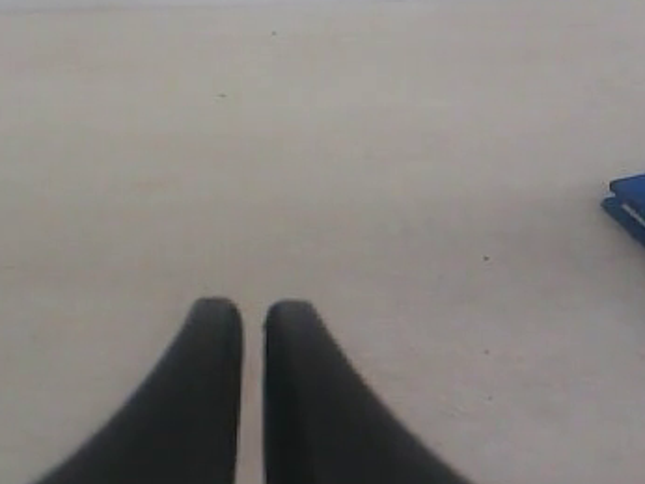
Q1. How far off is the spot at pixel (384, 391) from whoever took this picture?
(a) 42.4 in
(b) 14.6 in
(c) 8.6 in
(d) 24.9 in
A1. (b)

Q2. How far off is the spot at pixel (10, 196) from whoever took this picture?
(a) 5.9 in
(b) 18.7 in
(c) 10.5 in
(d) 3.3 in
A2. (b)

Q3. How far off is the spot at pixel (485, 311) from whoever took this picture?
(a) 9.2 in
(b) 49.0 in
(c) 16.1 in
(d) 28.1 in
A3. (c)

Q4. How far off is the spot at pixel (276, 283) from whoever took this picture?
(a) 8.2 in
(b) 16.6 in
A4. (b)

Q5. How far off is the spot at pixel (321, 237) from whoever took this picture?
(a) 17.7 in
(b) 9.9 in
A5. (a)

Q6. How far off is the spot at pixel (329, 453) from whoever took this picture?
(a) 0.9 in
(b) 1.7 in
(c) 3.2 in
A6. (c)

